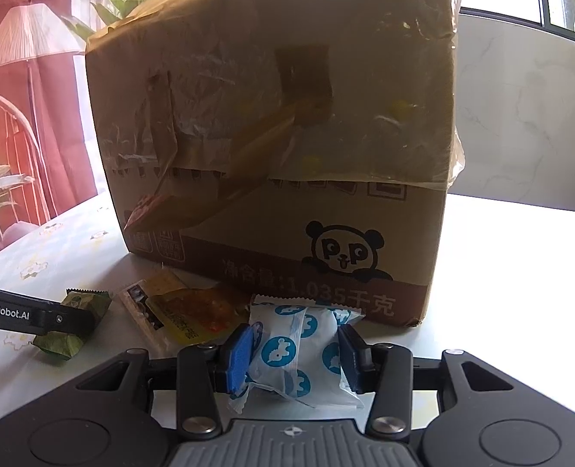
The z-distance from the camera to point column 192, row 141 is 20.2 cm.
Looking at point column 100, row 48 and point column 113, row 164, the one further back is point column 113, row 164.
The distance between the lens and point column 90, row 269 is 30.0 cm.
